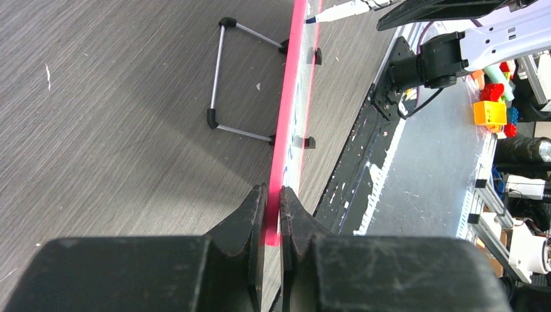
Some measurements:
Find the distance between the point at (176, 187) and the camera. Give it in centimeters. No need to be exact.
~33 centimeters
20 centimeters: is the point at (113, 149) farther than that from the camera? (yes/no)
yes
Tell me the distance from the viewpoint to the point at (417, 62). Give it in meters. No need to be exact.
~0.54 meters
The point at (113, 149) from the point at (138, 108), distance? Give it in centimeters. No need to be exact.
~5 centimeters
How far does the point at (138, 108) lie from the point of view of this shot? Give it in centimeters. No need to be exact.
~32 centimeters
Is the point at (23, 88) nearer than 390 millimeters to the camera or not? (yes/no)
yes
